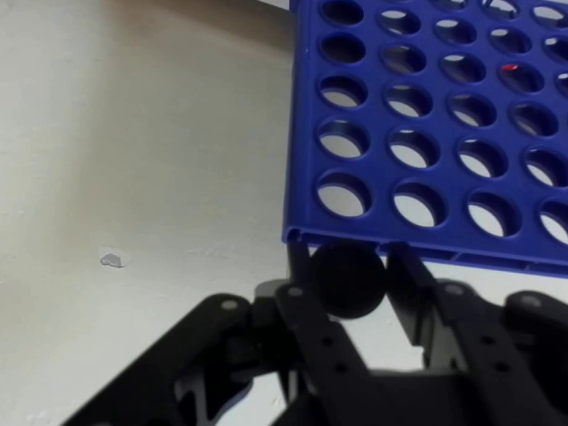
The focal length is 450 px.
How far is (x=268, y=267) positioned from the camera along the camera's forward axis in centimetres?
31.3

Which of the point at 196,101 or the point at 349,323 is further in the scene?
the point at 196,101

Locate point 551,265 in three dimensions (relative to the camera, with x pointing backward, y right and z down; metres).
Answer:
(-0.200, 0.116, 0.023)

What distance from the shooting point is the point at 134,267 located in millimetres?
279

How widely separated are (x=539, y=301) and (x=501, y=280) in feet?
0.994

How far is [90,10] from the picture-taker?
0.364 metres

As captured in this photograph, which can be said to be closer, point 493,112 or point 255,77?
point 493,112

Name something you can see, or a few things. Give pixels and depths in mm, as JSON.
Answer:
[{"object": "black chip", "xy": [347, 286], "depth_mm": 170}]

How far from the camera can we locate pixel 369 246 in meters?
0.190

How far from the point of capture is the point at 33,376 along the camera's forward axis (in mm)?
234

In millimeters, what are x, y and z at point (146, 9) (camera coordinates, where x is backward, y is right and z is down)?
(-386, -119, -176)

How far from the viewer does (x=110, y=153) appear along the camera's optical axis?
310 mm

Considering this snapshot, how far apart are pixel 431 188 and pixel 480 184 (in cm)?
2.4

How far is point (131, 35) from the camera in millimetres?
367

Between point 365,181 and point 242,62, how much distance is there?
0.240 m

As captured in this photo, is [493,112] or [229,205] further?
[229,205]

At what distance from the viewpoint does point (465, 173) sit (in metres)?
0.210

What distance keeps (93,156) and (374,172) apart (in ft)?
0.657
